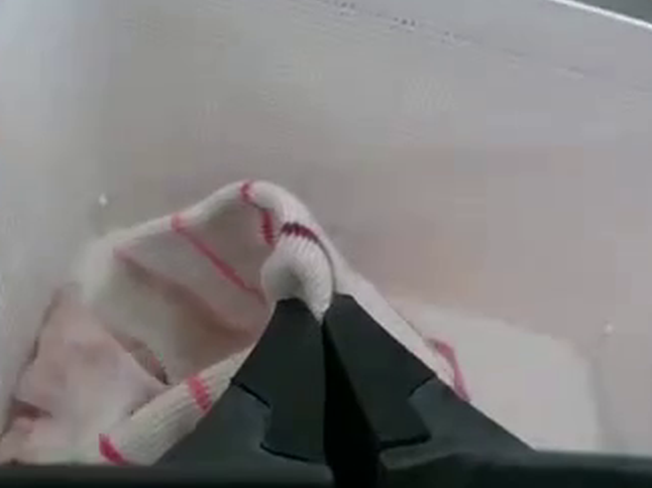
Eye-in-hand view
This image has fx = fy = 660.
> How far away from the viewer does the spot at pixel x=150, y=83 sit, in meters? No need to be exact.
Its depth is about 0.30 meters.
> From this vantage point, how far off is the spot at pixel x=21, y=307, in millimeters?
Maybe 275 millimeters.
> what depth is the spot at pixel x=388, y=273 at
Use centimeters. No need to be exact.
Somewhere near 40 centimeters.
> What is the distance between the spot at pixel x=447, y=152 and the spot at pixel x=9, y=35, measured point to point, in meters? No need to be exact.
Around 0.21 meters, point to point.
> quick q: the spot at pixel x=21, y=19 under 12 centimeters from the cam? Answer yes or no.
No
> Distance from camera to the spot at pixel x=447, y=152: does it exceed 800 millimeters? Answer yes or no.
No
